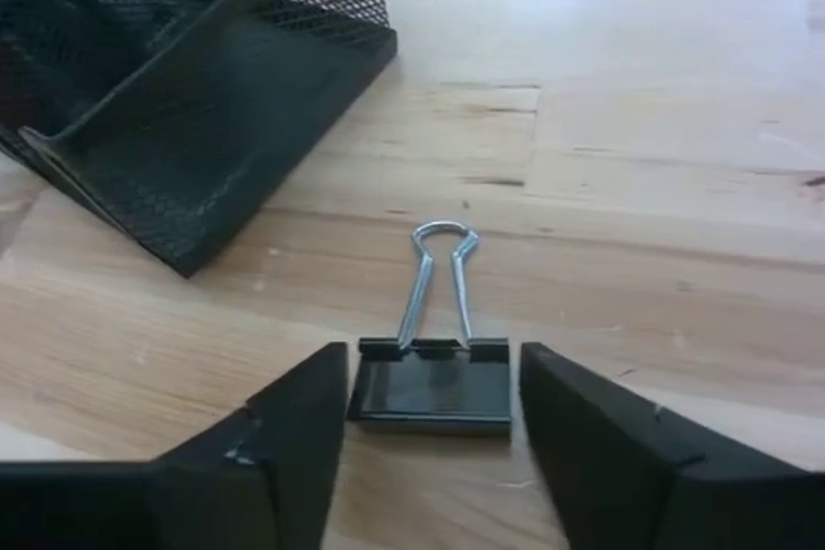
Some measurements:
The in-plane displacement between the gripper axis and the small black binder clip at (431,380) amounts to 0.1 centimeters to the left and 0.3 centimeters down.
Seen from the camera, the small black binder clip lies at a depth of 10.8 centimeters.
